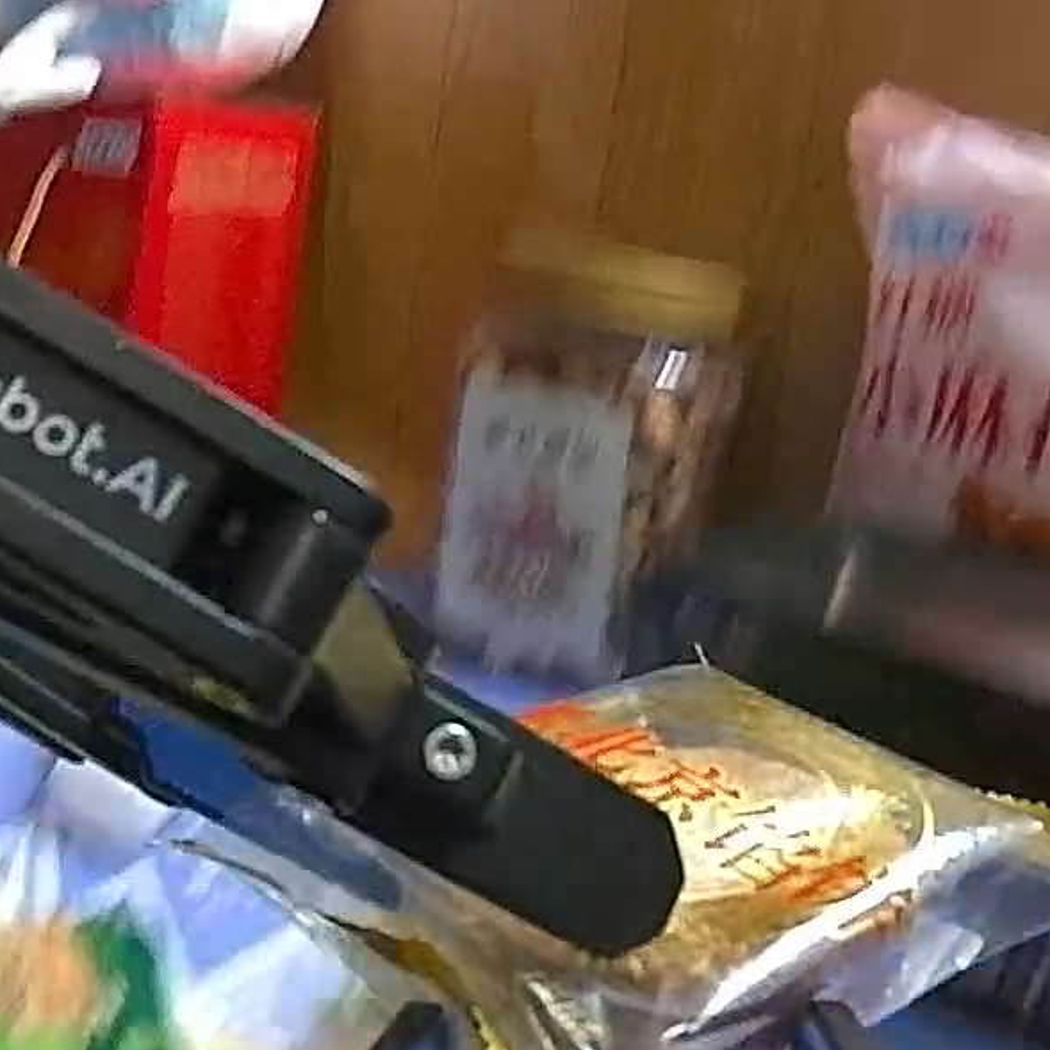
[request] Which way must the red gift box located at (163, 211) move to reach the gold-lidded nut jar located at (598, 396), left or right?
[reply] right
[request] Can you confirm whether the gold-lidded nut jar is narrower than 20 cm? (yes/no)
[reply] yes
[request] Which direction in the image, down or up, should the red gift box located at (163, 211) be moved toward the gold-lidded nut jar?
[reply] down
